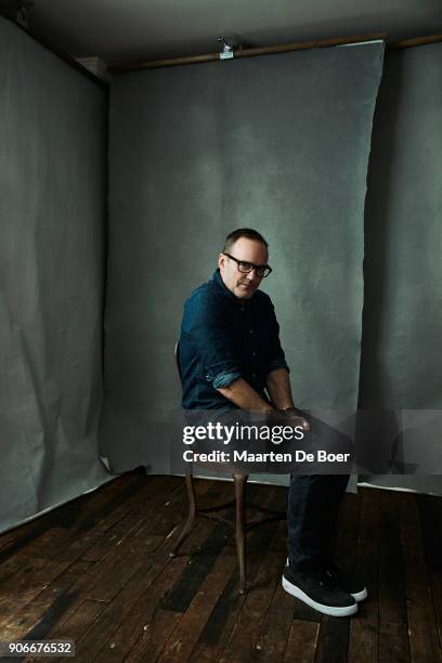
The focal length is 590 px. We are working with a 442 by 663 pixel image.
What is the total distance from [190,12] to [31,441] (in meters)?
2.27

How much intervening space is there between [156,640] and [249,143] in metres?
2.53

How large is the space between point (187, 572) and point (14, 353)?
1285 mm

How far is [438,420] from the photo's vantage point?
3.22m

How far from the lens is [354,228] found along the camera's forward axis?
10.4 feet

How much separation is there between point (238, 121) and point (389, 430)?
1.93 meters

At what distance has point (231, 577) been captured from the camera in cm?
226

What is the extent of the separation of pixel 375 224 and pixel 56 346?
6.07 ft

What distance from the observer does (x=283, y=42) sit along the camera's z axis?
10.7 ft

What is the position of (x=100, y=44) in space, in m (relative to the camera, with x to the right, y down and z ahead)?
(-0.68, -1.61, 3.31)

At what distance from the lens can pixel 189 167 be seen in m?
3.43

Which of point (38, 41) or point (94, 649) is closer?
point (94, 649)

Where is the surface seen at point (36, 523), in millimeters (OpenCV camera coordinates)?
(-868, 903, 2775)

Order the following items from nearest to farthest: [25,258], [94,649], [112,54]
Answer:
1. [94,649]
2. [25,258]
3. [112,54]

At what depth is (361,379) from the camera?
10.9ft

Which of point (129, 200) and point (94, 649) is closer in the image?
point (94, 649)

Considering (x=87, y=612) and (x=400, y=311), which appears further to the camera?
(x=400, y=311)

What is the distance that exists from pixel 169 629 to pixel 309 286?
6.35 ft

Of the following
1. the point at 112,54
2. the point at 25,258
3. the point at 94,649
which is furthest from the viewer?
the point at 112,54

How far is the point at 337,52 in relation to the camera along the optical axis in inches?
124

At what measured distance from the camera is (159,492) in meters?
3.24

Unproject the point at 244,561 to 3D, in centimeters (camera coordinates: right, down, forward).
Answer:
(9, 85, 218)

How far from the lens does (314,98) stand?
10.5ft
